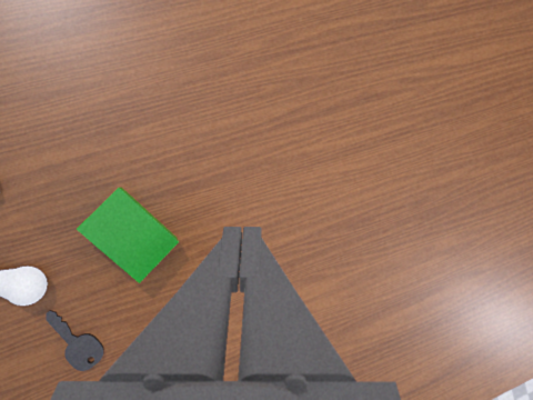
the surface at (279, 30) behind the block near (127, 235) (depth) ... 3.9 cm
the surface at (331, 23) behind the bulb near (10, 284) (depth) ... 5.8 cm
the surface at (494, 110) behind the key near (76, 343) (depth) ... 6.9 cm
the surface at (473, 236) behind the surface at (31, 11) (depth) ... 7.6 cm
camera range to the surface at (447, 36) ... 29.6 cm
